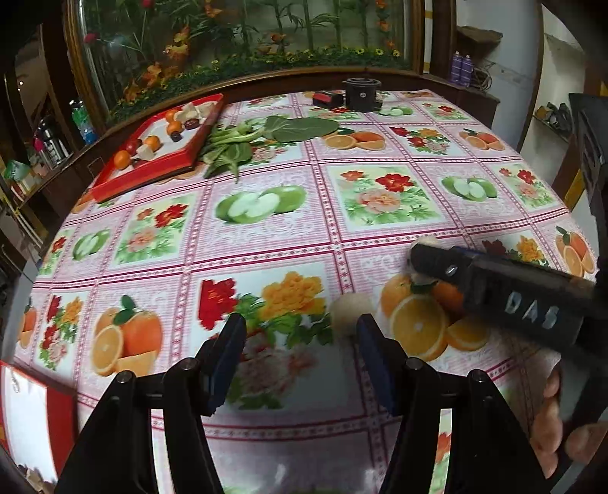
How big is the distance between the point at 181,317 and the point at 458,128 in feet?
1.551

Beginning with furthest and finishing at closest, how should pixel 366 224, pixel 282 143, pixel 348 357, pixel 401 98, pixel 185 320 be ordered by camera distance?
pixel 401 98 > pixel 282 143 > pixel 366 224 > pixel 185 320 > pixel 348 357

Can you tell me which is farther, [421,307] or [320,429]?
[421,307]

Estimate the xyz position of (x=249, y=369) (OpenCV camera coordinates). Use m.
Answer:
(-0.030, 0.066, 0.125)

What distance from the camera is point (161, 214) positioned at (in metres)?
0.222

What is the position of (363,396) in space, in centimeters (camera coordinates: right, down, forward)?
(3.4, 7.6, 11.0)

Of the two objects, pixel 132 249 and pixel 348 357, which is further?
pixel 132 249

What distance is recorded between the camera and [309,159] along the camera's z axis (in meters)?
0.251

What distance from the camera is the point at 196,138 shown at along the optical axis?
0.266 metres

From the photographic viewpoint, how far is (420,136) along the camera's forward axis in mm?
290

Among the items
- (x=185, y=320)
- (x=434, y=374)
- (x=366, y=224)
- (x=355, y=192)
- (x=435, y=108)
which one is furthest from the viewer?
(x=435, y=108)

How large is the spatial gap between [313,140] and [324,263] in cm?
19.6

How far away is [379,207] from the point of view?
0.643ft

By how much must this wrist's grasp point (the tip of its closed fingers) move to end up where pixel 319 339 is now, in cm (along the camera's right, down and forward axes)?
(1.1, 1.4, 0.3)

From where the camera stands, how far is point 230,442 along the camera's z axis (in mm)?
97

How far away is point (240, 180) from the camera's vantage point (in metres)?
0.238

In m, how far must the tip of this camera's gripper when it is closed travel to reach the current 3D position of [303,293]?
0.025

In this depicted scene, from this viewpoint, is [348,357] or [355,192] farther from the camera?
[355,192]

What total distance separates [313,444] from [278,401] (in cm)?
3.2

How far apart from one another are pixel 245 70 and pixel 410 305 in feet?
3.968

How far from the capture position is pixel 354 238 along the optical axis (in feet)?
0.579

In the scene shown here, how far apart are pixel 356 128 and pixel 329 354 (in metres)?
0.313

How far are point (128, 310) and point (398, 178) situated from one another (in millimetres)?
284

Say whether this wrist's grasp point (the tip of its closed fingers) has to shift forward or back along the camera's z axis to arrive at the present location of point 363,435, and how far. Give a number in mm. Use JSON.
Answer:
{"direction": "back", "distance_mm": 34}

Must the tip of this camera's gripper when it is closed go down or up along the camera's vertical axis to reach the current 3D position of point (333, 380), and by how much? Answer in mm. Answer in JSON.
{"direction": "down", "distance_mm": 34}

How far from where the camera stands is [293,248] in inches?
6.92

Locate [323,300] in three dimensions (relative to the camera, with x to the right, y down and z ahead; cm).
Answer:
(1.4, 2.7, 14.9)
